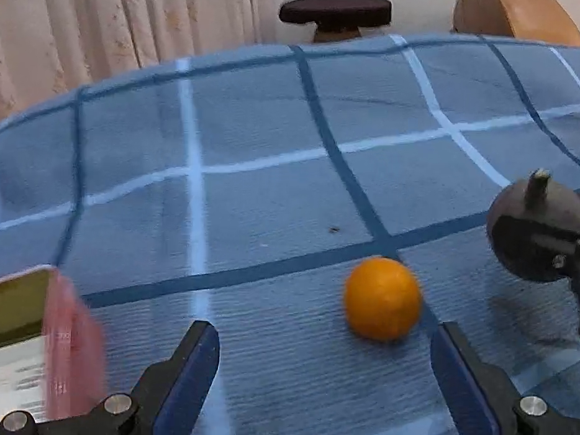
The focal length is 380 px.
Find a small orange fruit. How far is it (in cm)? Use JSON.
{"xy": [382, 297], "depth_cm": 15.5}
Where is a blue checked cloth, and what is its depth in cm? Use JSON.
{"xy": [223, 188], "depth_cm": 25.4}
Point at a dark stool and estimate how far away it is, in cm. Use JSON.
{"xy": [337, 17], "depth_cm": 173.6}
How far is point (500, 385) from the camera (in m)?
0.08
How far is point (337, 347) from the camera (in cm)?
16.7
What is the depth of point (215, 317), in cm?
18.0
